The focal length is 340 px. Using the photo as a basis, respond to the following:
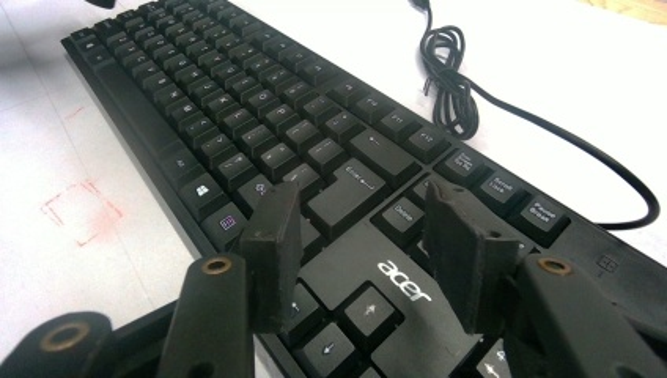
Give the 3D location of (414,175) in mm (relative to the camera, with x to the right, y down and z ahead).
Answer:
(38, -6, 159)

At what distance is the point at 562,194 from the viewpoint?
0.557ft

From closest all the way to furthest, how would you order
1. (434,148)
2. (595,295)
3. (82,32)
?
(595,295) < (434,148) < (82,32)

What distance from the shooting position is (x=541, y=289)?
61 mm

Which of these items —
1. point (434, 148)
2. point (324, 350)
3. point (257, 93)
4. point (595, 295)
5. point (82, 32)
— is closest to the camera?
point (595, 295)

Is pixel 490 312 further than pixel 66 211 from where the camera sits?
No

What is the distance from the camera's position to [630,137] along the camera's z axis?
0.632 feet

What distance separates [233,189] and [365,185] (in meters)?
0.062

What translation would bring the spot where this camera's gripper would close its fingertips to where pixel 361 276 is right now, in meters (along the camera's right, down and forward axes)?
(0.002, 0.027, 0.019)

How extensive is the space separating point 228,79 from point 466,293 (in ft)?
0.613

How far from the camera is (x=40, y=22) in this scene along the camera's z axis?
0.320m

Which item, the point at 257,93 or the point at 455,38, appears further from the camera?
the point at 455,38

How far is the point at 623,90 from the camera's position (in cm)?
21.9

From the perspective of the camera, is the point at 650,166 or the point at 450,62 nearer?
the point at 650,166

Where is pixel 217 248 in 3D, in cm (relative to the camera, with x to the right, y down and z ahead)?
(-4.8, 2.5, 14.3)

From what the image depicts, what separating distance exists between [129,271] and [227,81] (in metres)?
0.121

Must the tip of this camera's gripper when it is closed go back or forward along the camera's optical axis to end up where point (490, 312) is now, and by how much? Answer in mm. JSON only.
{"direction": "back", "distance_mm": 37}

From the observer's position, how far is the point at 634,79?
0.226 meters

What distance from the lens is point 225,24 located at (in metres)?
0.263

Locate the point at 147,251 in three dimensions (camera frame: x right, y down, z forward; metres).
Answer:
(-0.089, 0.030, 0.163)

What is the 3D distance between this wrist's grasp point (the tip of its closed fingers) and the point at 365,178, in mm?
44

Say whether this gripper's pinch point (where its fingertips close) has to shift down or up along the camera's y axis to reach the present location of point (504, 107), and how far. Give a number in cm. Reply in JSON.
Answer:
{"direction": "up", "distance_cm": 4.5}

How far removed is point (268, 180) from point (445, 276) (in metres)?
0.101

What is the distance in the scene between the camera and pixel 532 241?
0.134 meters

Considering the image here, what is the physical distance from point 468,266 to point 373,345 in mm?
57

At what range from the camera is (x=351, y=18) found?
0.965ft

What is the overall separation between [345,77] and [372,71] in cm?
4.6
